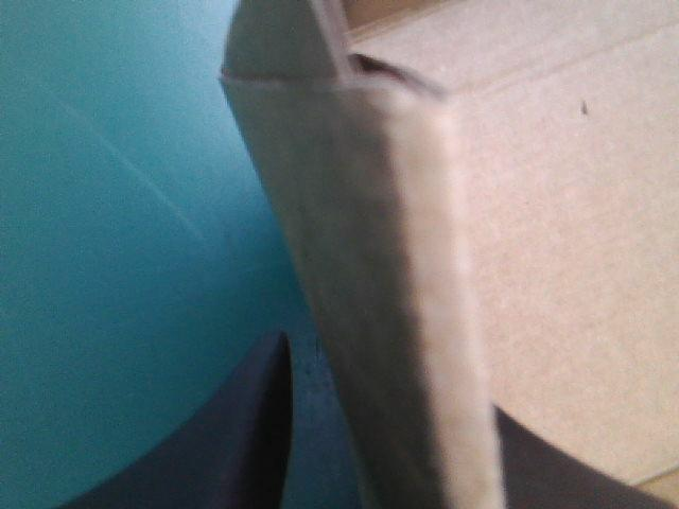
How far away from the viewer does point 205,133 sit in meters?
0.211

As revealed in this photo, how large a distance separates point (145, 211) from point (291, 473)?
0.125m

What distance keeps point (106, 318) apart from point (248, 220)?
0.070 metres

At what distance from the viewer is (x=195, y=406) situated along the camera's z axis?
0.718ft

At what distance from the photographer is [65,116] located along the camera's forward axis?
0.207m

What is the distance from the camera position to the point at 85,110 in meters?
0.207

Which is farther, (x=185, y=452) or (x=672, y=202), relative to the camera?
(x=672, y=202)

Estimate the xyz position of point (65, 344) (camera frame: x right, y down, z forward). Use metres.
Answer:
(-0.109, 0.047, 0.213)

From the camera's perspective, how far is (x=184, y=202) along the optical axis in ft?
0.695

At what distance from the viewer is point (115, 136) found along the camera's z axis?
8.20 inches

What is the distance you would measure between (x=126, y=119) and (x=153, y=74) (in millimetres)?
20

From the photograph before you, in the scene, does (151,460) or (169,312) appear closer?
(151,460)

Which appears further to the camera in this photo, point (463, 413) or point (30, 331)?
point (30, 331)

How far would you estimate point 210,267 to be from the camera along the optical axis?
215 mm

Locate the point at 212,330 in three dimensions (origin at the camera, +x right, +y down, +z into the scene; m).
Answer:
(-0.050, 0.042, 0.217)

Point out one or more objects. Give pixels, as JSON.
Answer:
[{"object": "doubled wall", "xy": [361, 212]}]

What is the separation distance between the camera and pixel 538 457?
6.8cm

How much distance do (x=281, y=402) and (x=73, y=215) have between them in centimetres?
14.7
